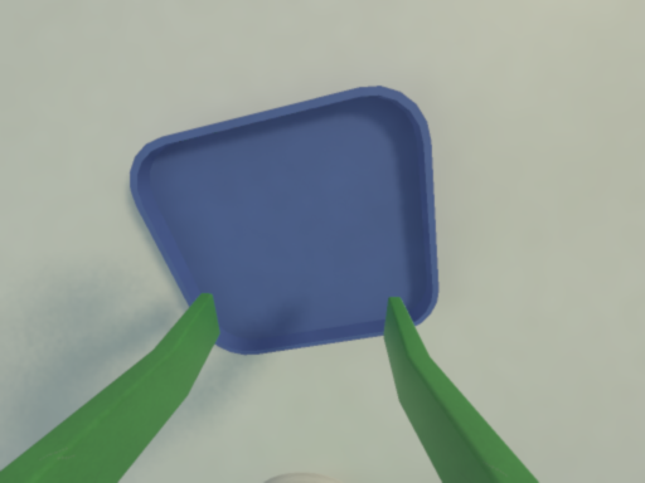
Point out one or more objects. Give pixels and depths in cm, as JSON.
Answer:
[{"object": "tray", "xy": [297, 218], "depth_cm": 12.9}]

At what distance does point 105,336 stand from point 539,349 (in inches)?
10.39

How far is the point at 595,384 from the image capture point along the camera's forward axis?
0.581ft

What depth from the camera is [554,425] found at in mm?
196

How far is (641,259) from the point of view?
5.46 inches

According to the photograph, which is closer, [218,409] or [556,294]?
[556,294]

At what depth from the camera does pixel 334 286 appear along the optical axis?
14.5 centimetres

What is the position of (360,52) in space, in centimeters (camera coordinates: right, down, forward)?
(1.5, -7.2, 10.4)

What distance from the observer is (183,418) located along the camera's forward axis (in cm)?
20.0

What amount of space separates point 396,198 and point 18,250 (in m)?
0.195

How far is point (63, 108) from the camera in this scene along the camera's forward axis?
0.374ft

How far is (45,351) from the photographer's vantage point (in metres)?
0.174

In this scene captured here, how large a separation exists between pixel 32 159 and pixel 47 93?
0.032 metres

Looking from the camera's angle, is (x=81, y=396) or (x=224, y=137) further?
(x=81, y=396)

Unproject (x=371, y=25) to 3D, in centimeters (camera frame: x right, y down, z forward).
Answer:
(1.8, -7.9, 10.0)

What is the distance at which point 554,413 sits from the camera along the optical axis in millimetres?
190

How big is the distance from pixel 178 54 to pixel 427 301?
0.154 metres

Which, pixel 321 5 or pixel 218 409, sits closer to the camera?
pixel 321 5
